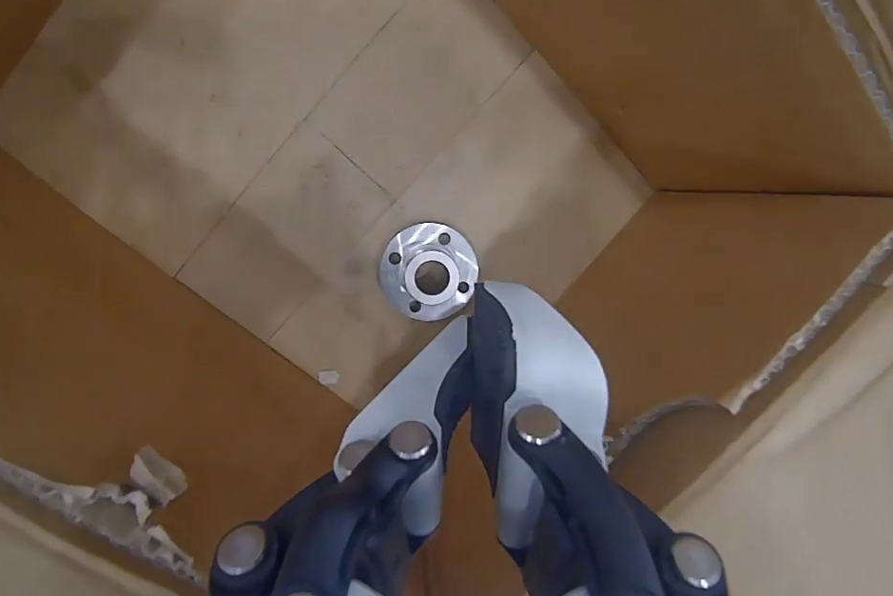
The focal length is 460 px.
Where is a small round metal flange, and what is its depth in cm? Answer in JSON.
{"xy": [431, 265], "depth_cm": 26.3}
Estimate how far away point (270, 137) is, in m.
0.236
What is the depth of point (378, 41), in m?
0.232
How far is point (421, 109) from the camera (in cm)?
24.5
